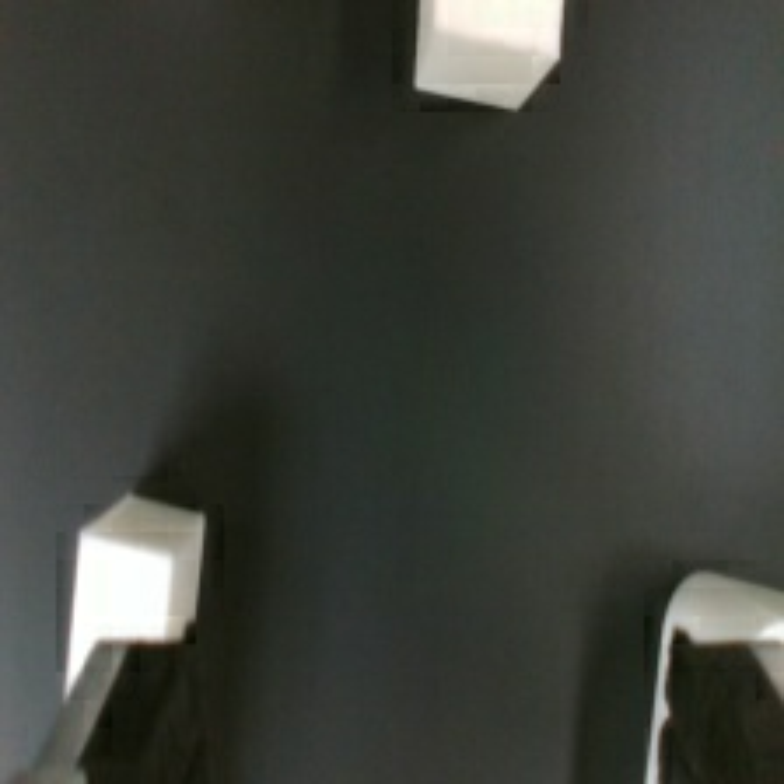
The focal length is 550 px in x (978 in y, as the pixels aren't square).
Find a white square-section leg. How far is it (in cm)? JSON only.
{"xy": [495, 54], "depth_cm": 13.7}
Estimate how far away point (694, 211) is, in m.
0.169
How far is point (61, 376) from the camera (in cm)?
15.0
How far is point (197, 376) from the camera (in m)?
0.154
